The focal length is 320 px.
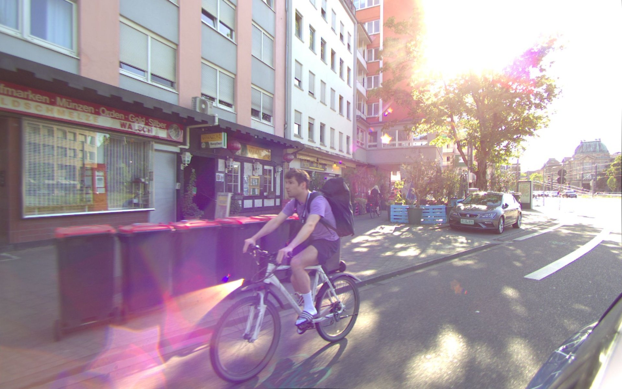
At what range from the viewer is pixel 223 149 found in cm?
1344

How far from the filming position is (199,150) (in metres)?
12.2

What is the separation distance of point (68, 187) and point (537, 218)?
818 inches

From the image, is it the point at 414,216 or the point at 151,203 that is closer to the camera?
the point at 151,203

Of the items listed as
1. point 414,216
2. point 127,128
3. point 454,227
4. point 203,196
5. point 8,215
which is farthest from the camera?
point 414,216

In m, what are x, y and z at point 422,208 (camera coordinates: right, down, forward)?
(5.04, 0.74, 14.01)

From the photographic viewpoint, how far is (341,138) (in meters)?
26.9

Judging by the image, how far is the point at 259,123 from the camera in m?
16.0

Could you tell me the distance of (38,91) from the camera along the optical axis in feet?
24.3

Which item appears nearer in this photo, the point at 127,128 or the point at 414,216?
the point at 127,128

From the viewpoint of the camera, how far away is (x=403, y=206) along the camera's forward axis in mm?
14964

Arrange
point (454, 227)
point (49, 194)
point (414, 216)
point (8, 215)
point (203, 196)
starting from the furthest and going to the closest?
1. point (414, 216)
2. point (203, 196)
3. point (454, 227)
4. point (49, 194)
5. point (8, 215)

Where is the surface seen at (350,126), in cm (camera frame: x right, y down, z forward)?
(391, -553, 2881)

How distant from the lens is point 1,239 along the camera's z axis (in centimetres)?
740

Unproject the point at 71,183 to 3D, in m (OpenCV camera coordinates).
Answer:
(-6.26, -0.19, 8.55)

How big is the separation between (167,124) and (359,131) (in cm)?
2601

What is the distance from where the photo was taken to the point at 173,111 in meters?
9.79

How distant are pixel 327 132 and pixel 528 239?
1596cm

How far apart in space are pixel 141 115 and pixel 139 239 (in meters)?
7.43

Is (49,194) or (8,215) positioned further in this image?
(49,194)

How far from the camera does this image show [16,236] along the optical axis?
7202mm

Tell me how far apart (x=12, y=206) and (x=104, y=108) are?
317 cm

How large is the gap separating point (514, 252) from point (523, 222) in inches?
337
